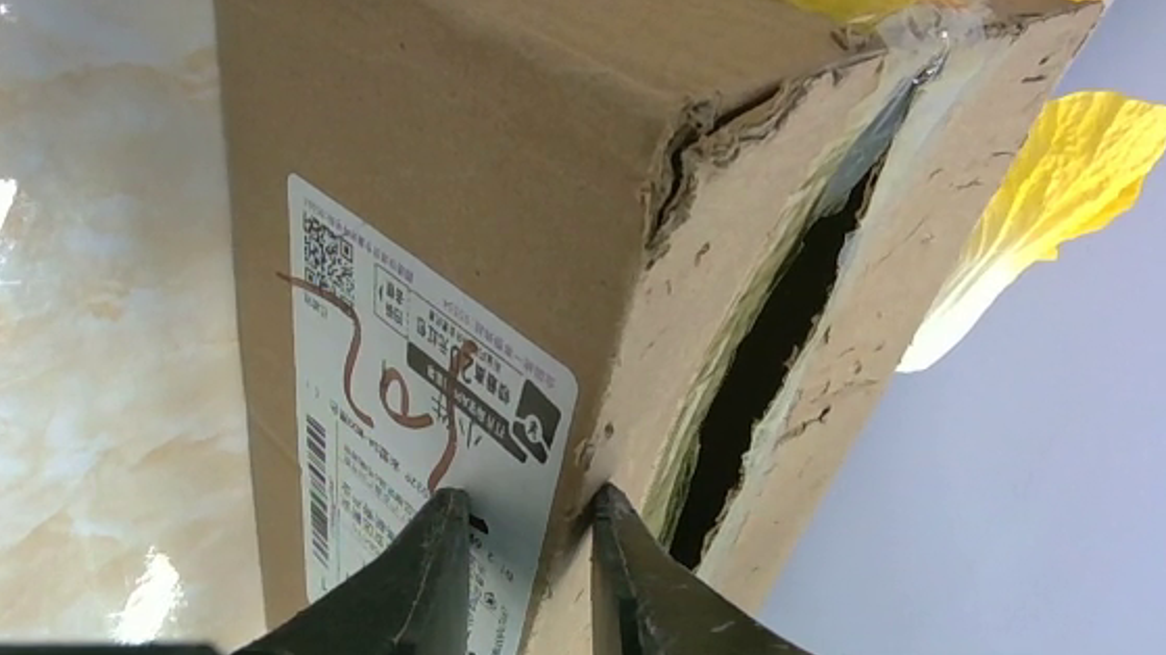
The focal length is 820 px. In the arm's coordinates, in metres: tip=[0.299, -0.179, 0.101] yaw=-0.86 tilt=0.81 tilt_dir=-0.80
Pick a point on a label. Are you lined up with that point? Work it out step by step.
Label: at (422, 395)
Going straight down, the gripper lands at: (259, 296)
Gap right in the image ≈ -0.005 m (measured parallel to the ground, though from here the point appears right of the landing spot)
Gap up in the image ≈ 0.017 m (measured parallel to the ground, though from here the point appears below the landing spot)
Image right, in the arm's axes = (cos(yaw), sin(yaw)) = (cos(-0.86), sin(-0.86)) = (0.652, -0.758)
Image up, in the arm's axes = (-sin(yaw), cos(yaw)) = (0.758, 0.652)
Move = gap right · image right + gap up · image up = -0.005 · (0.652, -0.758) + 0.017 · (0.758, 0.652) = (0.010, 0.015) m
New position = tip + move = (0.299, -0.179) + (0.010, 0.015) = (0.309, -0.164) m
Distance to move = √(0.010² + 0.015²) = 0.018 m
Lined up (within 0.02 m)? 0.018 < 0.02, so yes
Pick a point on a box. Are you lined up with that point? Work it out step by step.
Box: at (585, 165)
Going straight down, the gripper lands at: (259, 296)
Gap right in the image ≈ 0.006 m
Gap up in the image ≈ 0.069 m
Image right, in the arm's axes = (cos(yaw), sin(yaw)) = (cos(-0.86), sin(-0.86)) = (0.652, -0.758)
Image up, in the arm's axes = (-sin(yaw), cos(yaw)) = (0.758, 0.652)
Move = gap right · image right + gap up · image up = 0.006 · (0.652, -0.758) + 0.069 · (0.758, 0.652) = (0.056, 0.040) m
New position = tip + move = (0.299, -0.179) + (0.056, 0.040) = (0.355, -0.139) m
Distance to move = √(0.056² + 0.040²) = 0.069 m
Lined up (within 0.02 m)? 0.069 ≥ 0.02, so no
